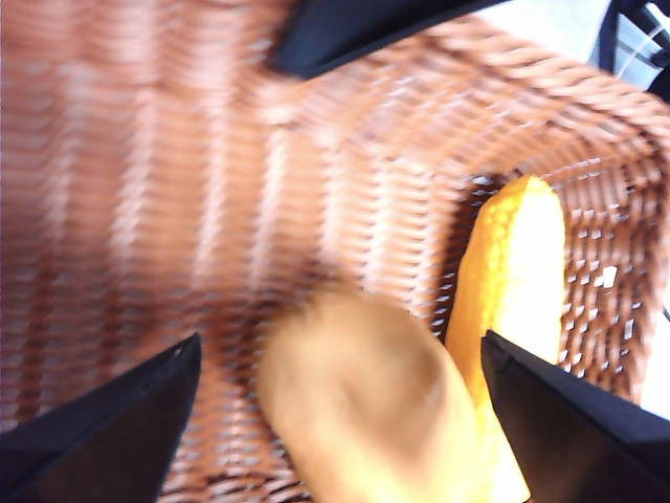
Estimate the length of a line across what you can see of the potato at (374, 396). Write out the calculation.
Real size: about 6.8 cm
Edges: (259, 396), (469, 396)
Size in pixels = 469 - 259 = 210 px
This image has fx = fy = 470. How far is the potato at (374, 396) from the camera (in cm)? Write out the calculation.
Depth = focal length * real size / size in pixels = 470 * 6.8 / 210 = 15.2 cm
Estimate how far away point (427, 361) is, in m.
0.15
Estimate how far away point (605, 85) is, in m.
0.17
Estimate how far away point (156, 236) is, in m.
0.16
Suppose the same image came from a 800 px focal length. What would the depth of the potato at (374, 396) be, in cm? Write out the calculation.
Depth = focal length * real size / size in pixels = 800 * 6.8 / 210 = 25.9 cm
